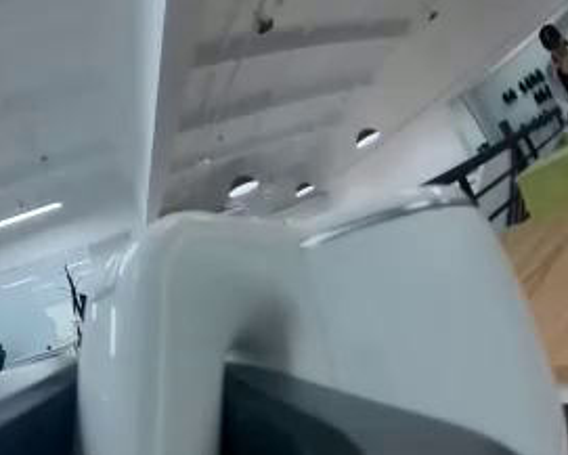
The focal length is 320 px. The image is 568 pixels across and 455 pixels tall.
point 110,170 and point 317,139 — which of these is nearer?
point 110,170

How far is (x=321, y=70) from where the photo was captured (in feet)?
20.387

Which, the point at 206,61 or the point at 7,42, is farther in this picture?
the point at 206,61

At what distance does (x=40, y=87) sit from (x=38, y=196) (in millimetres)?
2937

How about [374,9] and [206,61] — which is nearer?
[206,61]

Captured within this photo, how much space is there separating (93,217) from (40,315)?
2.182 m

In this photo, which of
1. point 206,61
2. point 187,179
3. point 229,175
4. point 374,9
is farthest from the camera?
point 229,175

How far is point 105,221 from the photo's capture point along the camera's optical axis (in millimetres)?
5482

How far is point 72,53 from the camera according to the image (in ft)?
8.621

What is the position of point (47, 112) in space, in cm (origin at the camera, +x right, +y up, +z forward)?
(-303.7, 156.7, 320.1)

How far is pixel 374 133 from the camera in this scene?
7.068 metres

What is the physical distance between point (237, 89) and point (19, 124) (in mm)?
3694

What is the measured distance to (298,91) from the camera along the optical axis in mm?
6476

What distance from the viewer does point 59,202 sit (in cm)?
500.6

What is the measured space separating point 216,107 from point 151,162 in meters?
3.197

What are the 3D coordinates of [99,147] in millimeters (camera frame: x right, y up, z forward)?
(-3186, 1433, 4820)

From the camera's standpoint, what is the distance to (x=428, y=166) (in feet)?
24.486

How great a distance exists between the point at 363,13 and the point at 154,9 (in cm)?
496.9

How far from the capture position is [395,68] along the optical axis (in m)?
7.049

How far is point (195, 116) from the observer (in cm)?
538.6

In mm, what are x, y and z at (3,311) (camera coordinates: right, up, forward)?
(-4887, -1722, 4134)

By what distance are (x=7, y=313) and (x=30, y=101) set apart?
4.019 meters

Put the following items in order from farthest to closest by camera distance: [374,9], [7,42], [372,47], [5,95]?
[372,47] > [374,9] > [5,95] > [7,42]
